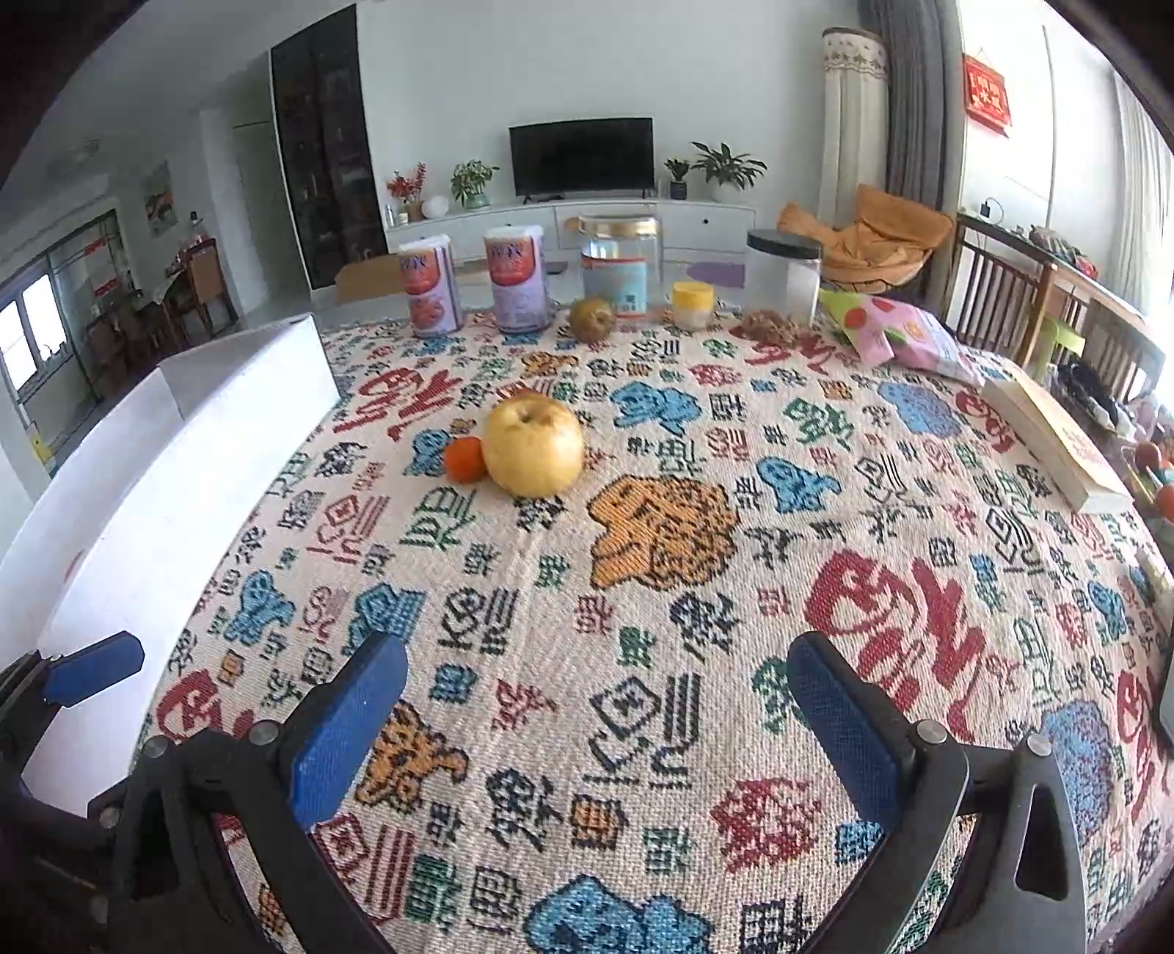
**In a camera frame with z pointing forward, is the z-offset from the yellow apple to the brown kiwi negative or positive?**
positive

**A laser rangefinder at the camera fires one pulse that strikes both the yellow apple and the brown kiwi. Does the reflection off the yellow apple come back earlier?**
yes

